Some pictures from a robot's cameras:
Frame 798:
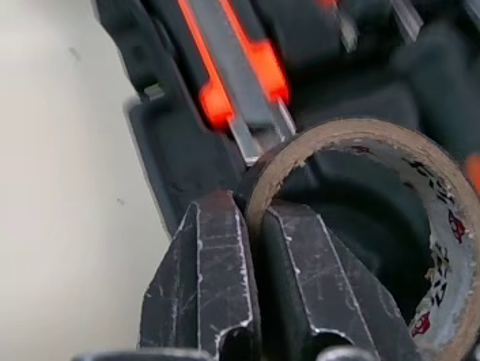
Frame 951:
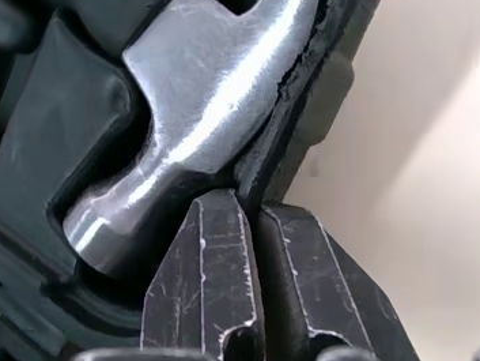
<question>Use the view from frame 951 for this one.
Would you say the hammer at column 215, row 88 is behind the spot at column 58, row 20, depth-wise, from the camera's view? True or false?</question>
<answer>False</answer>
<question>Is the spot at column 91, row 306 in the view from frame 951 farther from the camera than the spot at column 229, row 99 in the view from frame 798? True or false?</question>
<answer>False</answer>
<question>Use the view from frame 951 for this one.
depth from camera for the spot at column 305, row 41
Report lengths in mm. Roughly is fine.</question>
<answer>About 84 millimeters</answer>
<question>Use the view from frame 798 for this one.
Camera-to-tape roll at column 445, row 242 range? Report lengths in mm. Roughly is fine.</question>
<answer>About 114 millimeters</answer>
